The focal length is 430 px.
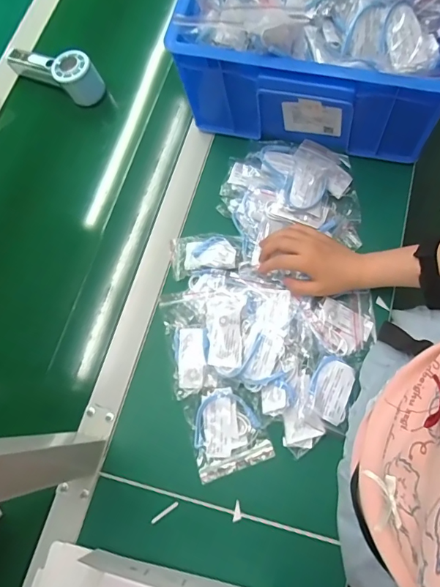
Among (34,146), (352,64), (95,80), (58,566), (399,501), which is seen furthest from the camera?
(34,146)

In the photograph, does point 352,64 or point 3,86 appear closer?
point 352,64

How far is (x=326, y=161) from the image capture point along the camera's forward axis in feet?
1.900

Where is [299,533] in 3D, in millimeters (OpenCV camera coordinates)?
(91, 264, 496)

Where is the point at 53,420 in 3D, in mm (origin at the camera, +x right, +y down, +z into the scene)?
(-342, 262, 993)

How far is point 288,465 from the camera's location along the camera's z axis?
0.511 m

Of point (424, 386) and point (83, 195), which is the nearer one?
point (424, 386)

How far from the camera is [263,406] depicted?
52.0 cm

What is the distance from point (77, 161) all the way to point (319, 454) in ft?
2.458

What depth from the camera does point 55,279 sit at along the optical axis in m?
1.012

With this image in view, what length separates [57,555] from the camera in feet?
1.729

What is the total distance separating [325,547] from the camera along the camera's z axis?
485 millimetres

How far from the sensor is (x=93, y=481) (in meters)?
0.548

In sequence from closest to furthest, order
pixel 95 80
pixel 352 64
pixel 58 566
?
pixel 352 64, pixel 58 566, pixel 95 80

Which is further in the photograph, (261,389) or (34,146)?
(34,146)

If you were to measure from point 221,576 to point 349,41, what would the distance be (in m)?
0.626

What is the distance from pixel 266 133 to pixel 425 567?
0.545m

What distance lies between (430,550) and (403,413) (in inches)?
4.95

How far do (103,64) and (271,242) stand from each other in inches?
17.48

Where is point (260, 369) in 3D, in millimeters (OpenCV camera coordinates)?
(50, 89, 525)

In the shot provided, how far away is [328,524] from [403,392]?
0.228 metres

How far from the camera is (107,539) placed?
52.9 centimetres

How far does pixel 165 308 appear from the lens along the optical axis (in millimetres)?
572
